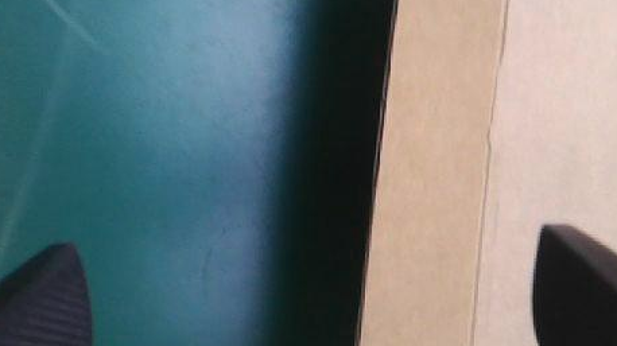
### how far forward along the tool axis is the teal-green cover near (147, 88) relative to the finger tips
~14.8 centimetres

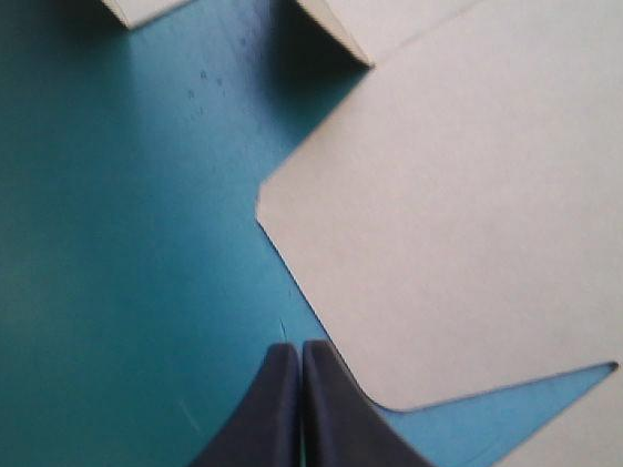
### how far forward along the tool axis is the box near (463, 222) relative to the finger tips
~14.9 centimetres

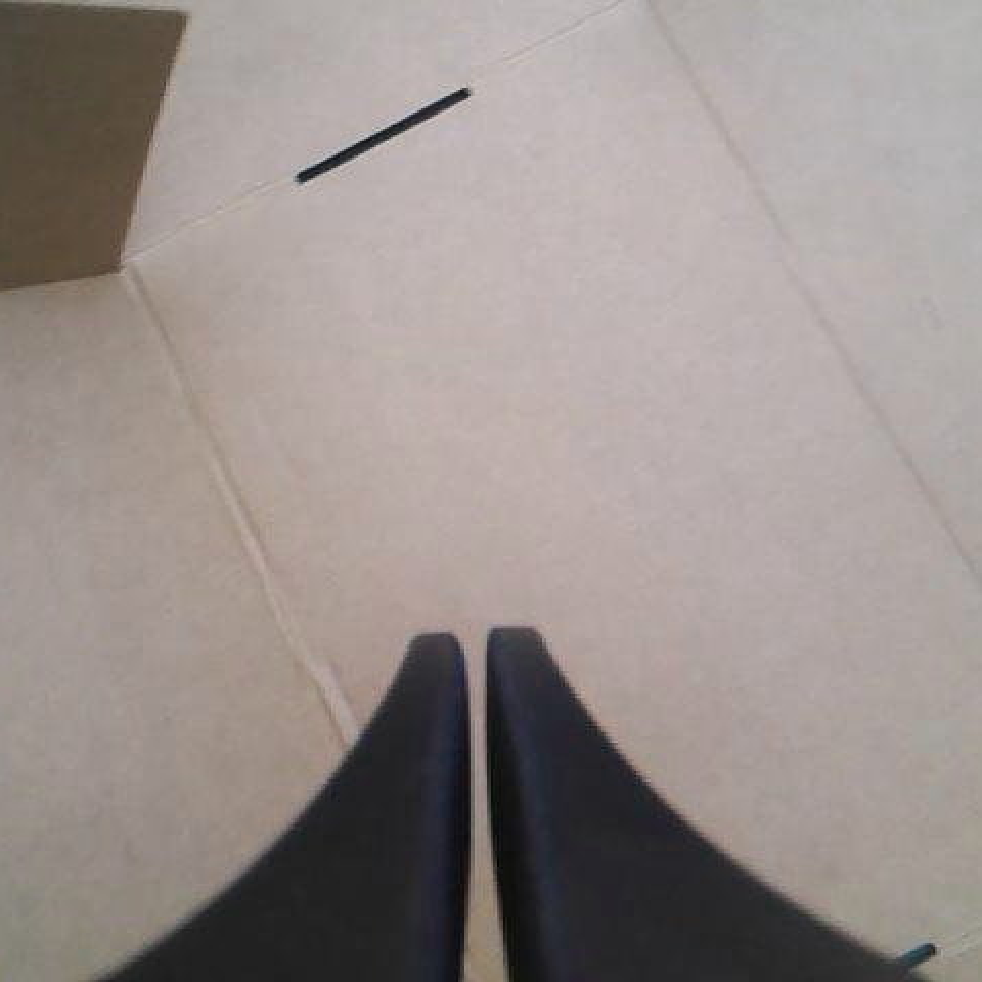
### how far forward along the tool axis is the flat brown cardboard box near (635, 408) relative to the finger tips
~18.6 centimetres

